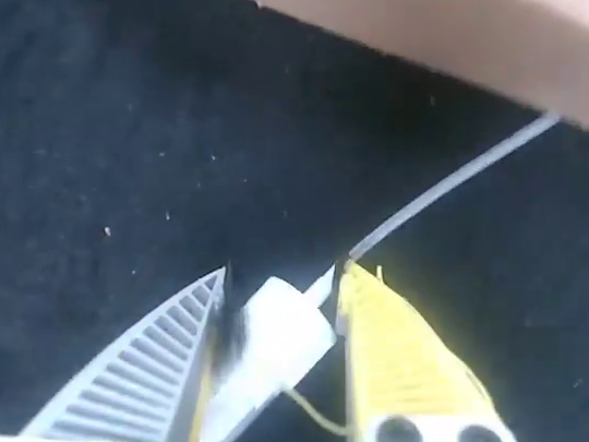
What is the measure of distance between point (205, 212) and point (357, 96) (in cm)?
5.0

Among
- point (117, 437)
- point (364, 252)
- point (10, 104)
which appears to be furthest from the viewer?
point (364, 252)

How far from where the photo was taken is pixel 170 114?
0.392 feet

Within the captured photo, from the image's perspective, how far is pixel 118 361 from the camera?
0.308 ft

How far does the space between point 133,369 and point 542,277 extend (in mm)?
120

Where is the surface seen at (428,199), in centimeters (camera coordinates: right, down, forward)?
(3.7, -0.6, 13.9)

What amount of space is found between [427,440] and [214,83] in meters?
0.09

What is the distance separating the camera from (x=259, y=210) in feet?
0.42

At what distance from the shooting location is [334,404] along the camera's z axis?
0.14 metres

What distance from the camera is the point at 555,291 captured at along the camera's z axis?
15.3 cm

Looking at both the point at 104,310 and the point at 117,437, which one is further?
the point at 104,310

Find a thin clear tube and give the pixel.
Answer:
(452, 184)

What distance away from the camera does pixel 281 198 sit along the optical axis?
0.13 metres

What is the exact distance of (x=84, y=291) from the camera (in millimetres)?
121

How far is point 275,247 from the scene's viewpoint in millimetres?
131

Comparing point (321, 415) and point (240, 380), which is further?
point (321, 415)

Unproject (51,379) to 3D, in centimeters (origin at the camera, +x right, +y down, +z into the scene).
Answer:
(-6.0, 3.9, 12.3)

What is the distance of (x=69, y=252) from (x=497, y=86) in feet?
0.39
